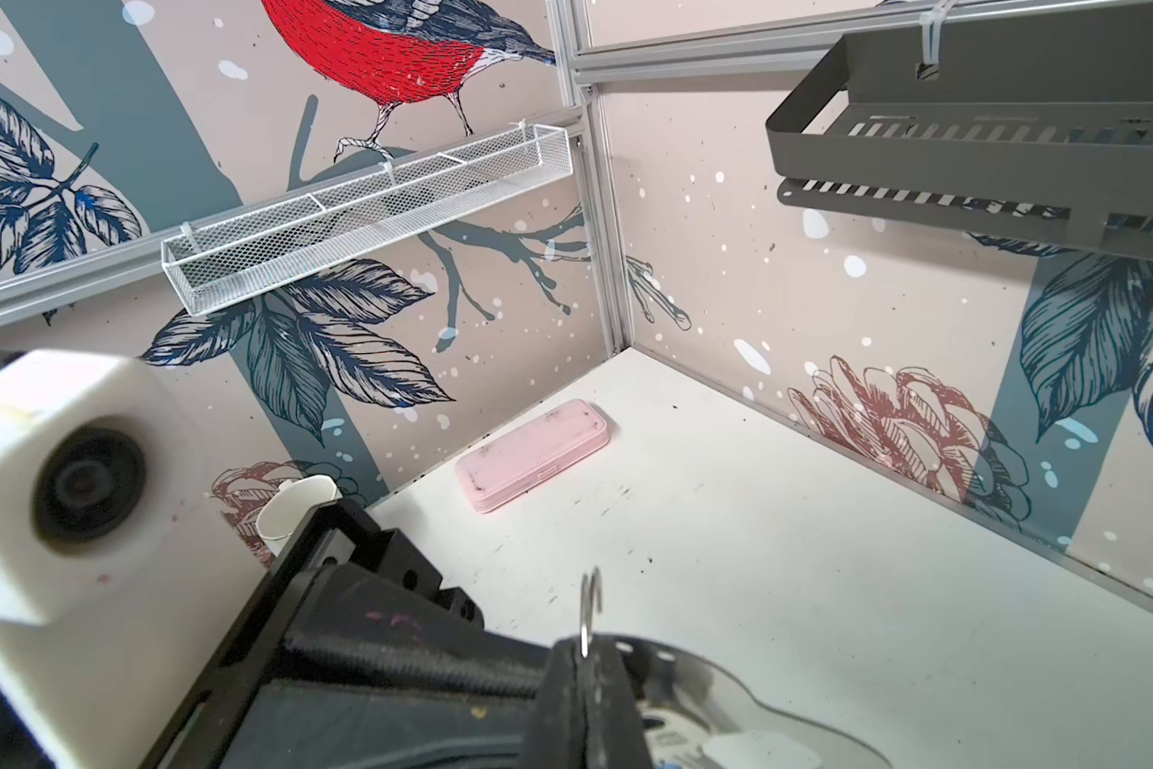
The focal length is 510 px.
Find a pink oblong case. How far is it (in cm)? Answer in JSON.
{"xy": [543, 446], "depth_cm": 68.8}
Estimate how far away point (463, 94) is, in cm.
66.1
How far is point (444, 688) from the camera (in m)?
0.11
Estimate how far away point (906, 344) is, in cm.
54.6
